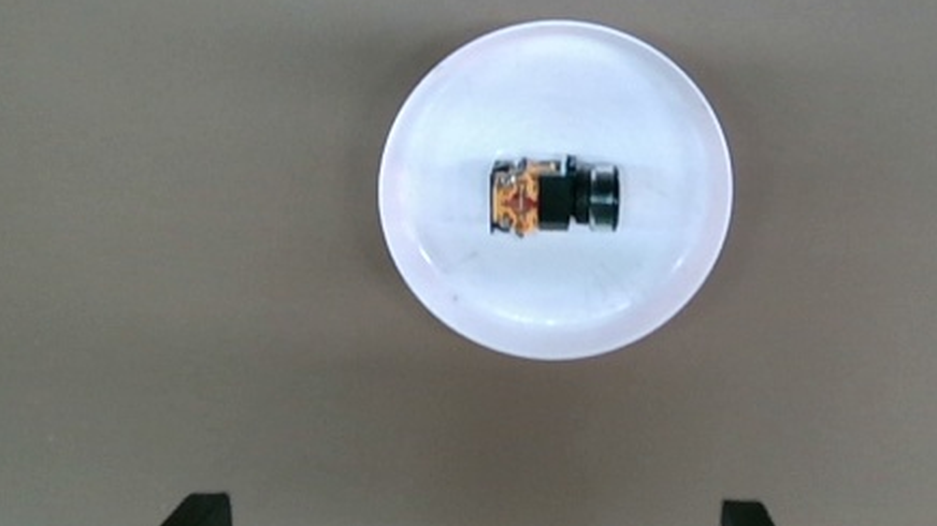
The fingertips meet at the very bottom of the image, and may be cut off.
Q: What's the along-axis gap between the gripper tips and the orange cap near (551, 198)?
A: 0.265 m ahead.
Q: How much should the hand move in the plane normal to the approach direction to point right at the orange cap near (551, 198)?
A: You'd move 0.020 m right and 0.039 m up.
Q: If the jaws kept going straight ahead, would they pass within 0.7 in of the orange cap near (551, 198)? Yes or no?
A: No.
